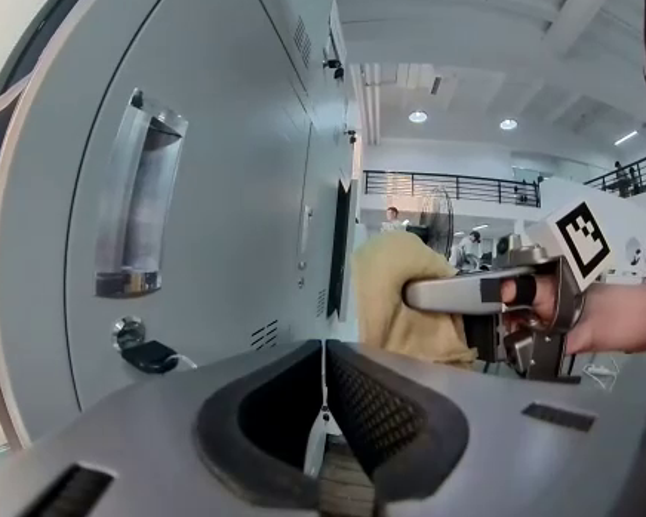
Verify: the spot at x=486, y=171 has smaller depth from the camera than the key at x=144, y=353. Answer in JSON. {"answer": false}
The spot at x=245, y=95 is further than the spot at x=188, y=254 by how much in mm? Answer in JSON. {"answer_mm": 25}
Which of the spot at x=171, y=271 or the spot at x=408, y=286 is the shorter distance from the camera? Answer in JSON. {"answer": "spot at x=171, y=271"}
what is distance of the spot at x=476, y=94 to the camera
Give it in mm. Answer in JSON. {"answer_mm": 3278}
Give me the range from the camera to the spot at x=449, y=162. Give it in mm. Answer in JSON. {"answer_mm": 4822}
